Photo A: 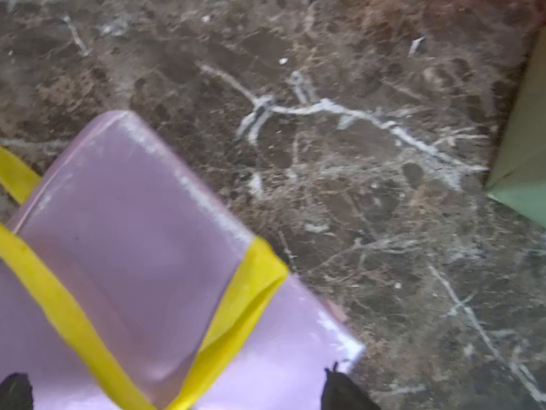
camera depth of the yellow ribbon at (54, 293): 3.8 in
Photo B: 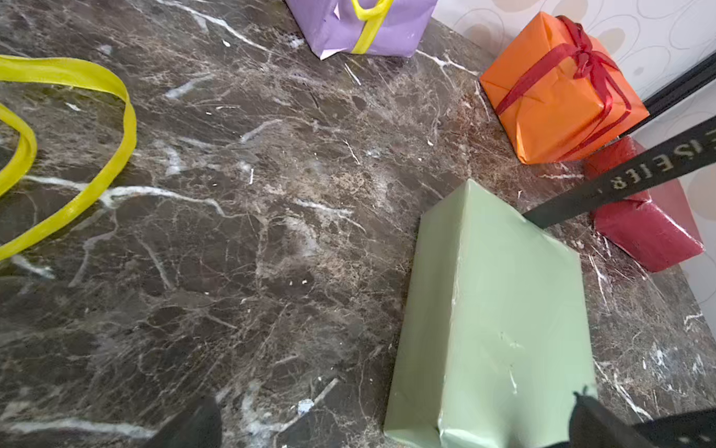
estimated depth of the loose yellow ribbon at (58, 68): 8.6 in
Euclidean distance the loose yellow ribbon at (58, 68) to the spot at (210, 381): 7.4 in
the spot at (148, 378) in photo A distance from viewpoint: 4.7 in
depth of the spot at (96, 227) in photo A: 4.4 in
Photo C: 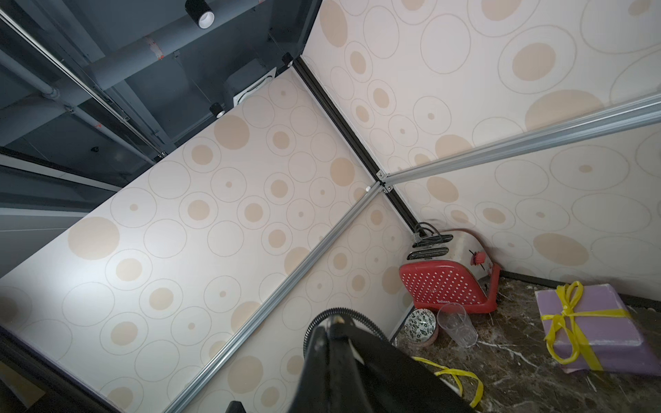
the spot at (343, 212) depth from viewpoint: 34.6 in
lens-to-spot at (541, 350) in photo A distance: 12.6 in
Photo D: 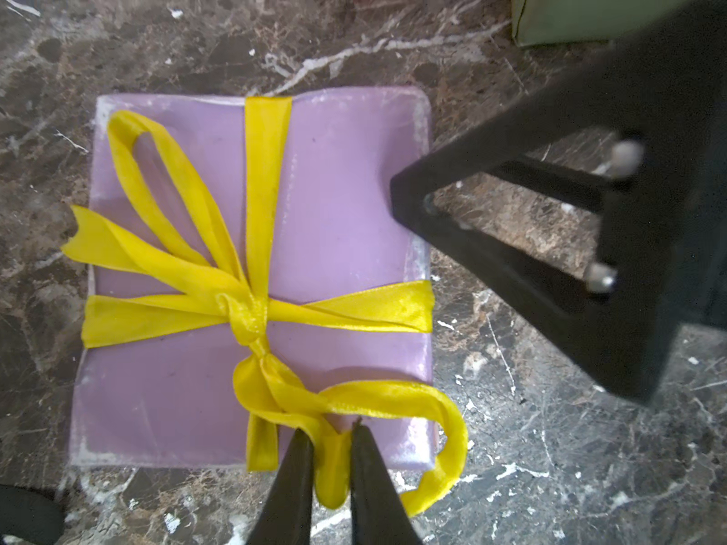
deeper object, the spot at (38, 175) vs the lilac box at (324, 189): the spot at (38, 175)
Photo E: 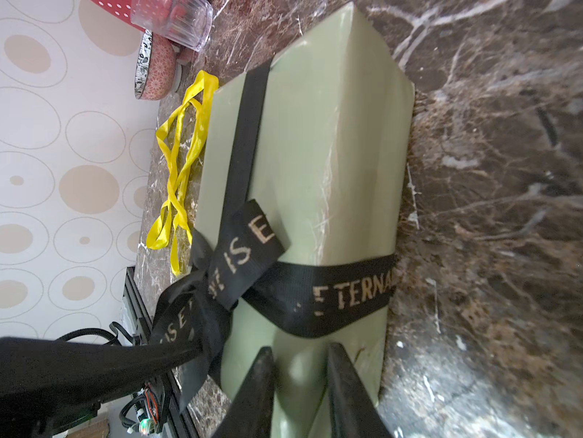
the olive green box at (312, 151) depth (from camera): 3.8 in
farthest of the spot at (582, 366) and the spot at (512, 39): the spot at (512, 39)
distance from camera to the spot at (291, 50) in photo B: 13.1 in
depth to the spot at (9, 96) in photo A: 6.3 in
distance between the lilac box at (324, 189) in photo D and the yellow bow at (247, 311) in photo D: 1.9 in
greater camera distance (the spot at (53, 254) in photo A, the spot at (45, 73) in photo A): the spot at (45, 73) in photo A
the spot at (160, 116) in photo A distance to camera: 7.8 in
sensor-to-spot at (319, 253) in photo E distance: 3.6 in
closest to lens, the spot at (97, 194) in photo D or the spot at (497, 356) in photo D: the spot at (97, 194) in photo D
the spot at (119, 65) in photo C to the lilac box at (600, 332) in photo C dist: 110.8 in
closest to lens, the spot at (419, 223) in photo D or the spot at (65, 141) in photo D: the spot at (419, 223) in photo D
